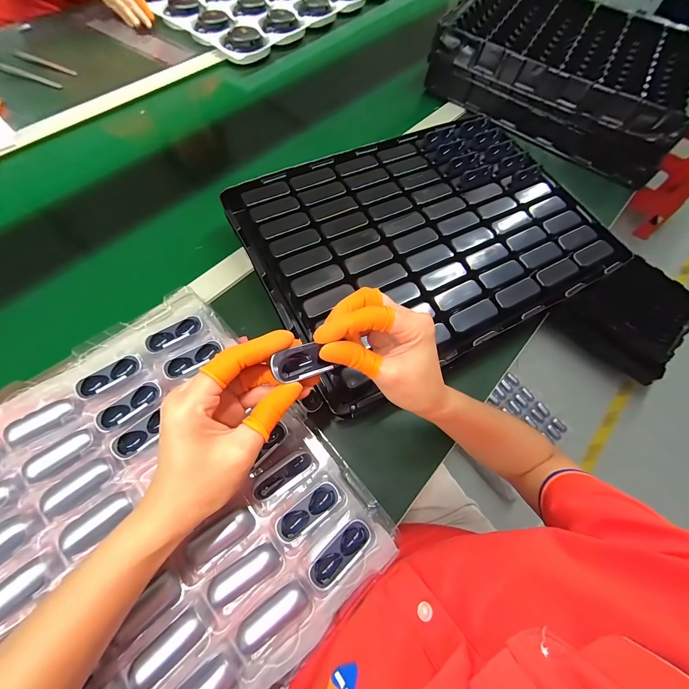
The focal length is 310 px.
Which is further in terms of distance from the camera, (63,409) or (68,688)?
(63,409)

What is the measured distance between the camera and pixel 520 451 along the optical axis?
335mm

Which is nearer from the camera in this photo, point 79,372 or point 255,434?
point 255,434

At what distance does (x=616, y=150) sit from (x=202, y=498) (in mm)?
809

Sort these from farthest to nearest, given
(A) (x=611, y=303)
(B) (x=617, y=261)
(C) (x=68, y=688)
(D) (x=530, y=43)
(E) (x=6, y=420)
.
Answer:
(A) (x=611, y=303)
(D) (x=530, y=43)
(B) (x=617, y=261)
(E) (x=6, y=420)
(C) (x=68, y=688)

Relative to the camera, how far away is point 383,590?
10.13 inches

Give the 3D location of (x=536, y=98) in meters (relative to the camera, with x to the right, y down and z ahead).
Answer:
(0.348, -0.446, 0.558)

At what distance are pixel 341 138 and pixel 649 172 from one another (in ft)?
2.006

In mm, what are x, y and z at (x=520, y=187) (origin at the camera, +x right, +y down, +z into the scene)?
(264, -236, 463)

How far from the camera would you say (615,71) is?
607 millimetres

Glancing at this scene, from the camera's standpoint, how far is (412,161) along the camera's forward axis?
46.9 centimetres

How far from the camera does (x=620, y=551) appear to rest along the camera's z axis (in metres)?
0.218

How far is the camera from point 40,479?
27.2 cm

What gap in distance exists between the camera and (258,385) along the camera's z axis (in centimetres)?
22.2

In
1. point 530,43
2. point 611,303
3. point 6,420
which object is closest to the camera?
point 6,420

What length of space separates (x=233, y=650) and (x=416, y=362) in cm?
26.7

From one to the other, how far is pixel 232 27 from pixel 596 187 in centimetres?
80.6

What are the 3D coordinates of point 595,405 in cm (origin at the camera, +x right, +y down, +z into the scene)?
(105.3, 25.7, 129.6)

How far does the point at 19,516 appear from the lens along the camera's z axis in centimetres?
26.0

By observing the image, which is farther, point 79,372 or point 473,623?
point 79,372

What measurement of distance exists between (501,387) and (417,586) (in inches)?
38.93

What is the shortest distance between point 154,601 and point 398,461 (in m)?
0.264

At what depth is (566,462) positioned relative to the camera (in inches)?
13.55
